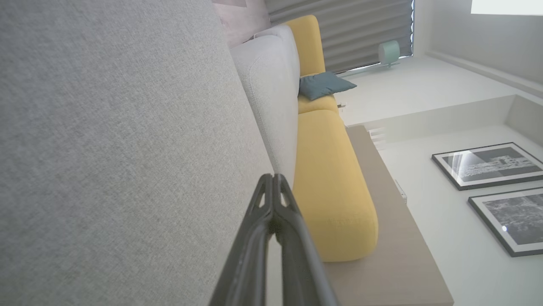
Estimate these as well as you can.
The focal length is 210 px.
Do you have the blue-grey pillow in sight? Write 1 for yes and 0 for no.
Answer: 1
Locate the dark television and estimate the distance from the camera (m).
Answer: I'd need a view that shows the dark television, and this one doesn't.
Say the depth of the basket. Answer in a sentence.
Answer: I'd need a view that shows the basket, and this one doesn't.
